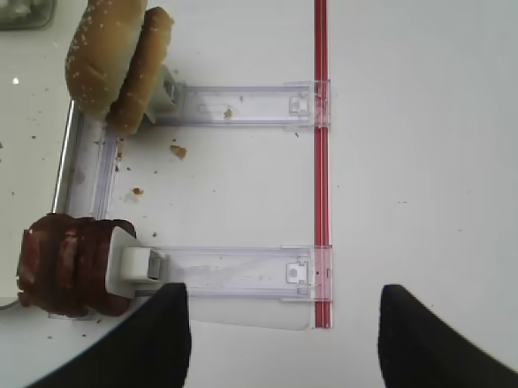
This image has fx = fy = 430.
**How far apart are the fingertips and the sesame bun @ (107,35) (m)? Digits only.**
0.200

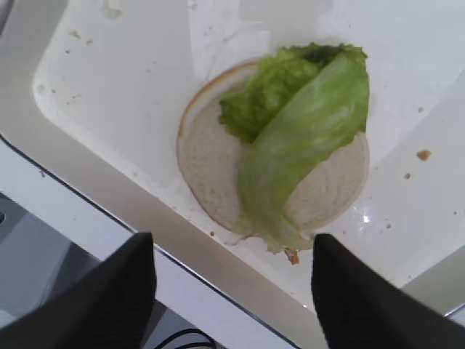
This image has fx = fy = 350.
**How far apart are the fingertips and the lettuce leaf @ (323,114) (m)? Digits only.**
0.068

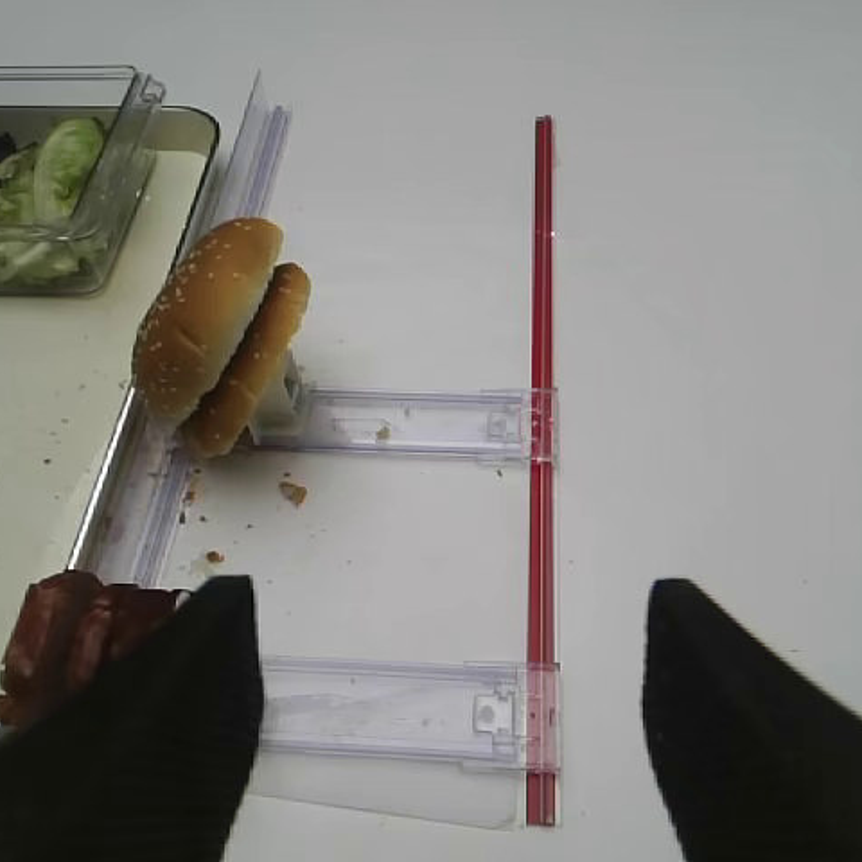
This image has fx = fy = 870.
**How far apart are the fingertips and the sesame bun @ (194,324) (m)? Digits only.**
0.230

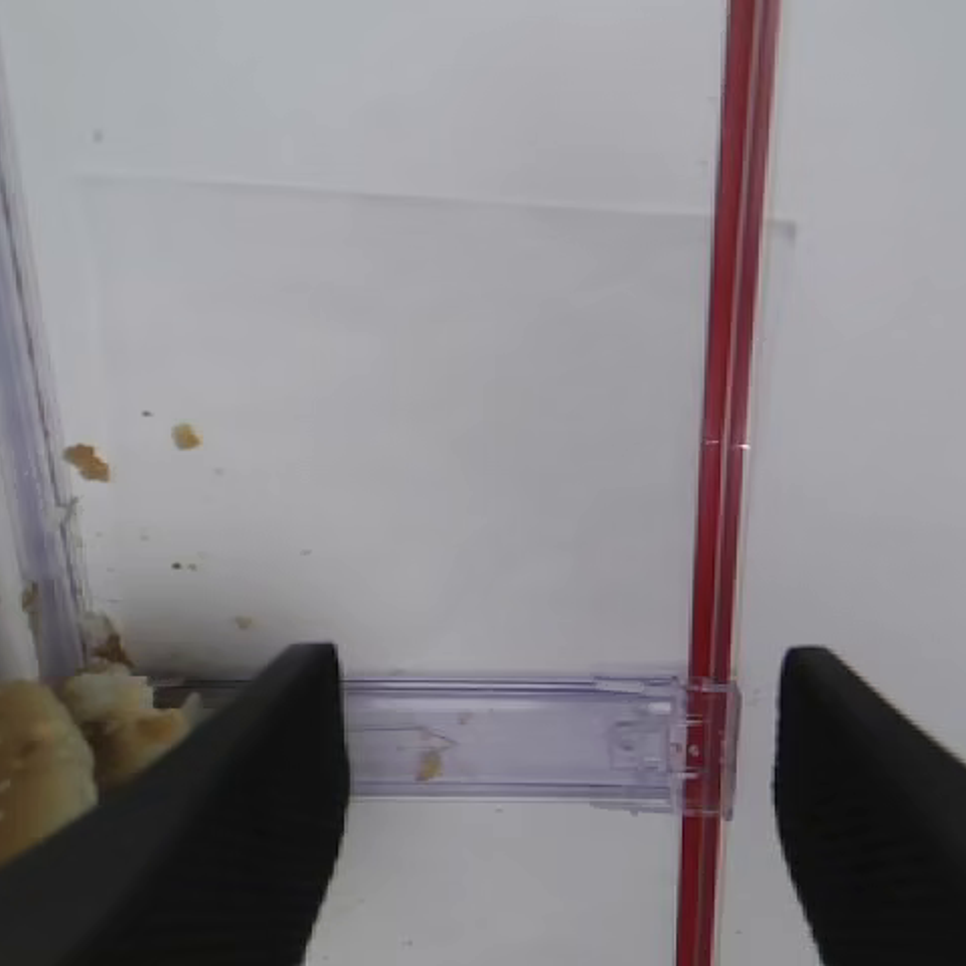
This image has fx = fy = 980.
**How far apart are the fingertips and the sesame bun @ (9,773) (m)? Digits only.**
0.111

